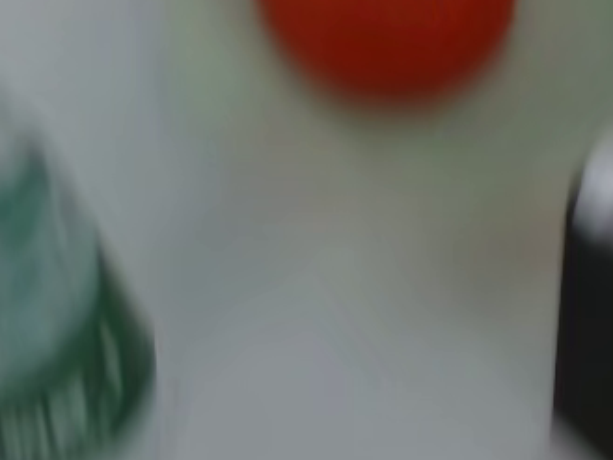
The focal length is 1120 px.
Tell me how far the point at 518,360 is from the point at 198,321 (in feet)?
0.332

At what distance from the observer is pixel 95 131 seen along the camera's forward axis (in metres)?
0.408

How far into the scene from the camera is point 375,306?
0.352m

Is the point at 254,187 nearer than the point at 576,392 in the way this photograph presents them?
No

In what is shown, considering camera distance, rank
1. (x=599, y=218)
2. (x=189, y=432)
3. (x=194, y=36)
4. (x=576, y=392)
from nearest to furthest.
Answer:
(x=599, y=218), (x=576, y=392), (x=189, y=432), (x=194, y=36)

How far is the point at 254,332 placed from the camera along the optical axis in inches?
13.95

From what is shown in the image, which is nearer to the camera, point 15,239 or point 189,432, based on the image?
point 15,239

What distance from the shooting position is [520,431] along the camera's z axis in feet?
1.063

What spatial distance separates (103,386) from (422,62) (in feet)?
0.478

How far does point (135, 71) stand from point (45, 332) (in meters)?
0.186

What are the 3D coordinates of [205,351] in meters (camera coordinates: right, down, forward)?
(-0.032, 0.038, 0.354)

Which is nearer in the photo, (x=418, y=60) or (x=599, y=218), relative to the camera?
(x=599, y=218)

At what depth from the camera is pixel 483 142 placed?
37.5 cm

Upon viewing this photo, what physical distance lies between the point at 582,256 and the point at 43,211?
116 millimetres

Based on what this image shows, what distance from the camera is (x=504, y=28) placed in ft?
1.190

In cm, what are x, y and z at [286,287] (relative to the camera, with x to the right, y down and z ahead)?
(-0.7, 1.9, 36.1)

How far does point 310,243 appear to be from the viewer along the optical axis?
0.368 m

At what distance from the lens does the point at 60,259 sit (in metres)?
0.249

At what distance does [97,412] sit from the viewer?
0.942 feet

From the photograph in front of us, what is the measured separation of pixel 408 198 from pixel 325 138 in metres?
0.039

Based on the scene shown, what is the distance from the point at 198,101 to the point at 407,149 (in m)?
0.082

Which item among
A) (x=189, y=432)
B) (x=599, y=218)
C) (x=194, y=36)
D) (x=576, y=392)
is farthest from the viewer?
(x=194, y=36)

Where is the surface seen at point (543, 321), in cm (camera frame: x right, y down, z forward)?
(7.2, 2.8, 34.0)
